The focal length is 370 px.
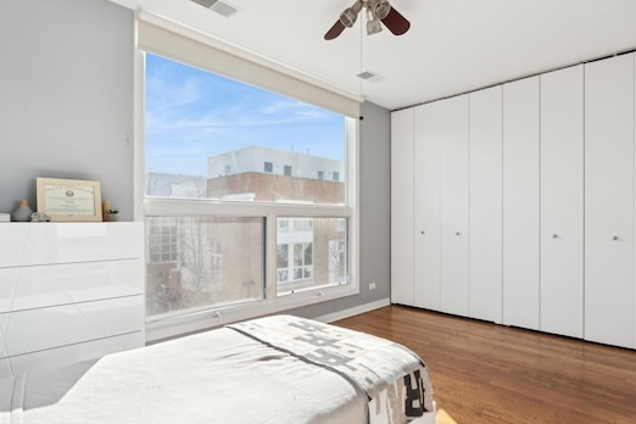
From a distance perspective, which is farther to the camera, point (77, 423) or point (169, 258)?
point (169, 258)

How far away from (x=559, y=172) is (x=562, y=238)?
66 cm

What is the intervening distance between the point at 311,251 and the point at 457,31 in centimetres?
262

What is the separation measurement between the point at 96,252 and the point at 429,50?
10.2 ft

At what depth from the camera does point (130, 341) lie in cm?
247

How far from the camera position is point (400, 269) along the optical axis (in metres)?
5.07

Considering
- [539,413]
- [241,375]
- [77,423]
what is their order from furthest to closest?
[539,413] > [241,375] > [77,423]

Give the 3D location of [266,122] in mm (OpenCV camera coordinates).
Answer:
(-524, -913, 3883)

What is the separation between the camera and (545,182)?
3.79m

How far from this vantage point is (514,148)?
402 centimetres

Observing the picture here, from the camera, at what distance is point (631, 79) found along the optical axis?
130 inches

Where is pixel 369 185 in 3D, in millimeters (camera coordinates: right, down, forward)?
(689, -338, 4901)

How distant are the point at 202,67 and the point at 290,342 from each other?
247cm

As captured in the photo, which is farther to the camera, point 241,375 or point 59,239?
point 59,239

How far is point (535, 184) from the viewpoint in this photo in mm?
3860

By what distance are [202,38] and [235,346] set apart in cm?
257

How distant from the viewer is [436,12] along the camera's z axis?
9.12ft

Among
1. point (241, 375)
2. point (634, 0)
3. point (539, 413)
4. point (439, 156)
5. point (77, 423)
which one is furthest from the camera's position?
point (439, 156)

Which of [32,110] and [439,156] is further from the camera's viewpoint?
[439,156]

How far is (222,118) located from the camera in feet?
11.6

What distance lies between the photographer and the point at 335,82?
4213 millimetres

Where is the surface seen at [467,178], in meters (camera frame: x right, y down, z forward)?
(1.79, -0.40, 4.42)

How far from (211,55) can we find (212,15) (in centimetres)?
44
